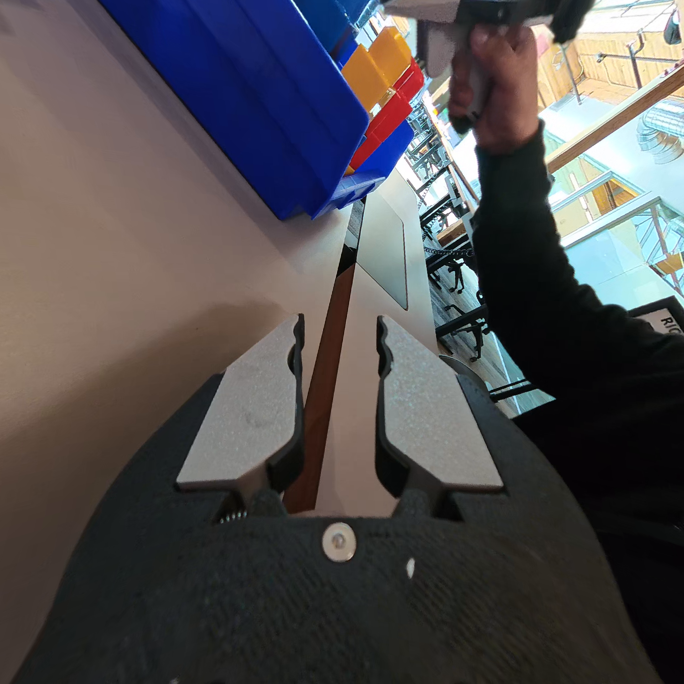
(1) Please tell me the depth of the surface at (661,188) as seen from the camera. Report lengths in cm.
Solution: It's roughly 354.2 centimeters from the lens.
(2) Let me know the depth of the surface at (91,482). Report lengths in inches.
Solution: I'd say 3.8 inches.
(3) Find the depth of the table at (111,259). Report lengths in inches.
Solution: Close to 5.2 inches.
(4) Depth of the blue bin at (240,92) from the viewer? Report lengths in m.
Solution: 0.195 meters or so.
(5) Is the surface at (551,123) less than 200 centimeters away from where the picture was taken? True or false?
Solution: False.
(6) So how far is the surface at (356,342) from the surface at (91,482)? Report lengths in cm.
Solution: It's about 18.5 centimeters.
